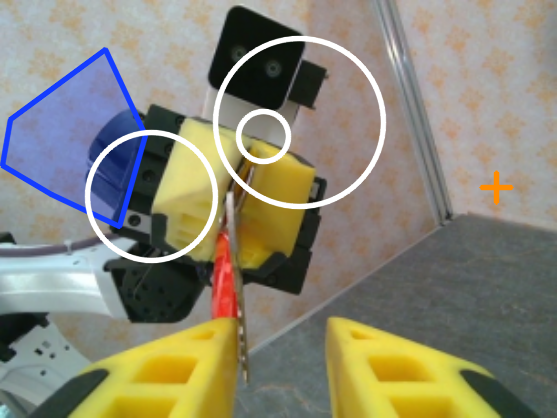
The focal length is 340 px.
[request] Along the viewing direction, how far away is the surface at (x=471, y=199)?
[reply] Estimated at 33.0 in.
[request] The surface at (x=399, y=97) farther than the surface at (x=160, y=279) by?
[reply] About 22.6 in further away.
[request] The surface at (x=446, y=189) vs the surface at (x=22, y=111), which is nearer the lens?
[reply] Pretty sure it's the surface at (x=22, y=111).
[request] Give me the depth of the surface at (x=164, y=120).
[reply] That's 6.5 in.
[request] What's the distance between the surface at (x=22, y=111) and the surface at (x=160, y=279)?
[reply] It's about 20.4 in.
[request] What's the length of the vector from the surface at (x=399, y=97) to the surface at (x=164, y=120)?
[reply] I'd say 30.9 in.
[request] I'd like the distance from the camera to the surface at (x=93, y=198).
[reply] 24.9 in or so.
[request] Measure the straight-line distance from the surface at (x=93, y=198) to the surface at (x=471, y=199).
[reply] Around 33.3 in.
